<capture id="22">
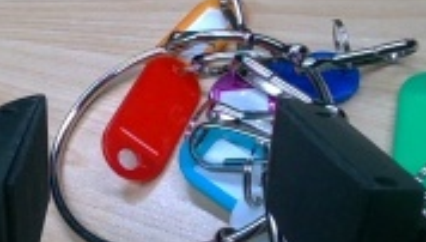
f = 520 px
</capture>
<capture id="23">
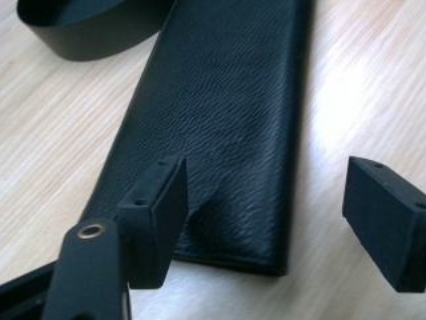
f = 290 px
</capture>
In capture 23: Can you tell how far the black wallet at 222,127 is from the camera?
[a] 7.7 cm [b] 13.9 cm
b
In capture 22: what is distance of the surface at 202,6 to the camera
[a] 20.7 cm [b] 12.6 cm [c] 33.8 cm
a
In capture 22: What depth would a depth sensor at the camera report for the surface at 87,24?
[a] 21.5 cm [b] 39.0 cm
a
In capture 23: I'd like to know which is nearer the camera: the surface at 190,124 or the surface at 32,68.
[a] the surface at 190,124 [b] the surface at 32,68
a
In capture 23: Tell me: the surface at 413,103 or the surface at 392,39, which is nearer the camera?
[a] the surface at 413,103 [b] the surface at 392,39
a
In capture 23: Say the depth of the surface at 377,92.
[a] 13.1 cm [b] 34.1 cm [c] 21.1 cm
a
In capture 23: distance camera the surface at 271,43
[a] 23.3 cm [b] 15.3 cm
b
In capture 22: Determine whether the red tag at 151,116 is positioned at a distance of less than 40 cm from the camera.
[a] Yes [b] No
a
